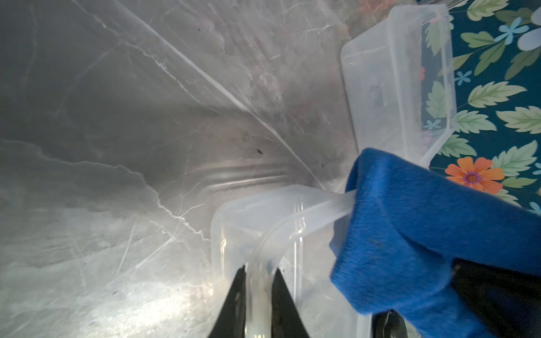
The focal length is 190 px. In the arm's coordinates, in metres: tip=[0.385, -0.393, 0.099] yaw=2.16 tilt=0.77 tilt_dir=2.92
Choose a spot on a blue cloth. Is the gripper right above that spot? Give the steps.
Blue cloth: pixel (421, 221)
Going straight down, the gripper lands at: (209, 237)
Error right in the image ≈ 0.077 m
Error up in the image ≈ 0.025 m
Image right, in the arm's axes = (cos(yaw), sin(yaw)) = (cos(2.16), sin(2.16)) = (-0.556, 0.831)
Image up, in the arm's axes = (-sin(yaw), cos(yaw)) = (-0.831, -0.556)
Move = error right * image right + error up * image up = 0.077 * (-0.556, 0.831) + 0.025 * (-0.831, -0.556) = (-0.064, 0.050) m
New position = tip + move = (0.385, -0.393) + (-0.064, 0.050) = (0.321, -0.343) m
Distance to move = sqrt((-0.064)^2 + 0.050^2) = 0.081 m
Lined up (within 0.02 m)? 0.081 >= 0.02, so no
